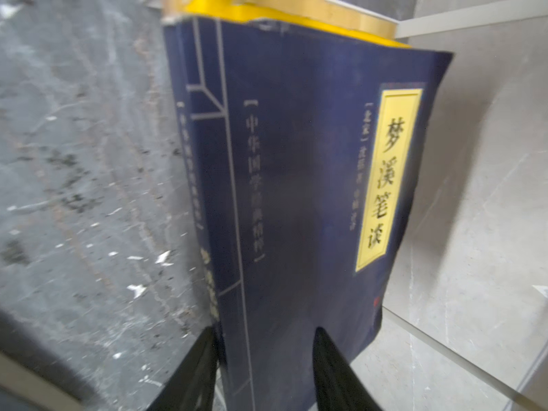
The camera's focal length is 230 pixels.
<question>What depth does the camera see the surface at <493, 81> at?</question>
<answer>0.272 m</answer>
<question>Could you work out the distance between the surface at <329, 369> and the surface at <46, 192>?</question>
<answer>0.142 m</answer>
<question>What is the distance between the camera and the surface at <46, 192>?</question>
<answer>0.106 m</answer>
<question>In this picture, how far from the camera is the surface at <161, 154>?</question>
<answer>0.137 m</answer>
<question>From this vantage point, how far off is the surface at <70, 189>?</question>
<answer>0.112 m</answer>
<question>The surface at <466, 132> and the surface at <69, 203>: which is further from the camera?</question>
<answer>The surface at <466, 132></answer>
